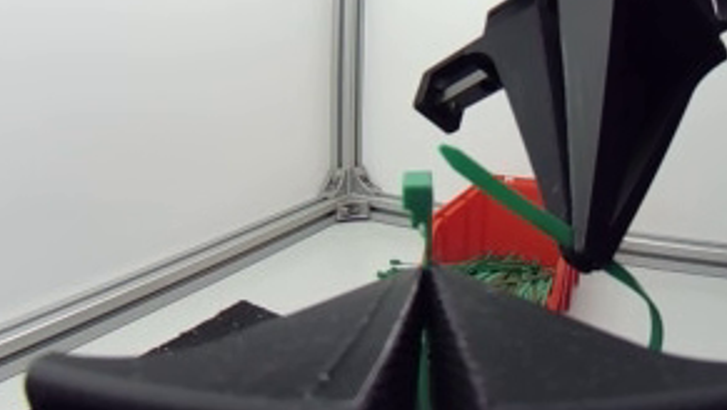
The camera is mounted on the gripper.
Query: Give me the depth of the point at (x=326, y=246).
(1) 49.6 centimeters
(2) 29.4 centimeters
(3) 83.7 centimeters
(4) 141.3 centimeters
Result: (3)
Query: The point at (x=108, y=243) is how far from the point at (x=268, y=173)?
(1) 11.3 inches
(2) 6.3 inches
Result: (1)
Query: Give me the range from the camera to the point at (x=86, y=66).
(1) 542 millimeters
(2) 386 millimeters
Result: (1)
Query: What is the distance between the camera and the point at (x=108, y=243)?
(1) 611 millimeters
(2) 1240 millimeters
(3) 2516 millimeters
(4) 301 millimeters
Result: (1)
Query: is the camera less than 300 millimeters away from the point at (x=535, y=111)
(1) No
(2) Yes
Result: (2)
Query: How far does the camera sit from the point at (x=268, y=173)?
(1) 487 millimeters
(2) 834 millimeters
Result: (2)
